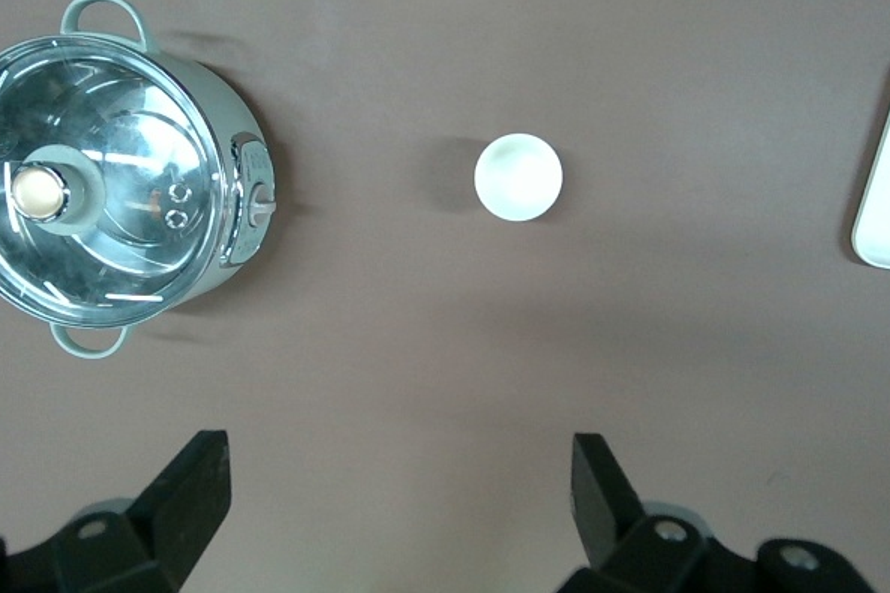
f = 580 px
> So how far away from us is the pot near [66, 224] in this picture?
439 mm from the camera.
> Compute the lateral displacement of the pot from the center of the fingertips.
Roughly 272 mm left for the pot.
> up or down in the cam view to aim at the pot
Nudge it up.
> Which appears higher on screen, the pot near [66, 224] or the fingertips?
The pot near [66, 224] is higher in the image.
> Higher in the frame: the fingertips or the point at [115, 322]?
The point at [115, 322] is higher in the frame.
